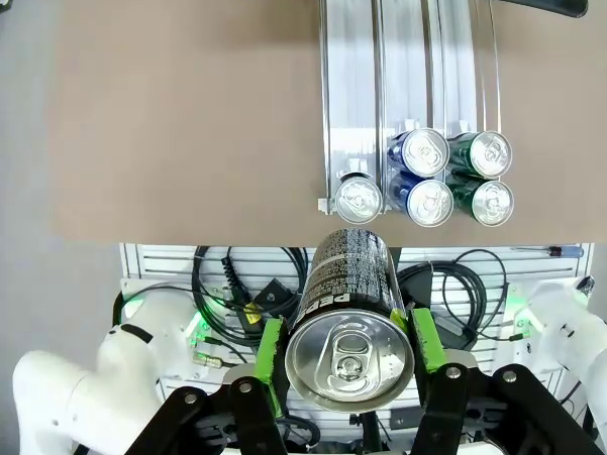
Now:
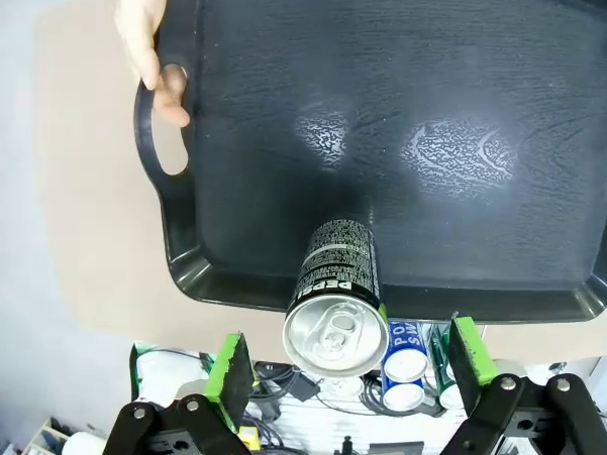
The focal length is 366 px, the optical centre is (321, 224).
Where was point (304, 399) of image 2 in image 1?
hidden
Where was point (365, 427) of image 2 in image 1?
hidden
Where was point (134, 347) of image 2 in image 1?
[121, 294]
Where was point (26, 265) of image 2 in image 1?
[17, 279]
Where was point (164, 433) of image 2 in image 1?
on the gripper
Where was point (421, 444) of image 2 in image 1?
hidden
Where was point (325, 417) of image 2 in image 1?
hidden
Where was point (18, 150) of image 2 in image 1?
[17, 156]
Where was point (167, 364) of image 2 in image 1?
[155, 301]
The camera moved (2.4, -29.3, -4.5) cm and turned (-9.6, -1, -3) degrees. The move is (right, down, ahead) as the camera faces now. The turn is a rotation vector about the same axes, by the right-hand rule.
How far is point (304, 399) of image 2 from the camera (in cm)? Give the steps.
Match in image 1: hidden, so can't triangulate
Depth by eye ≈ 79.1 cm
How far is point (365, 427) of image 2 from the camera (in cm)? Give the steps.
Match in image 1: hidden, so can't triangulate
Depth by eye ≈ 84.2 cm
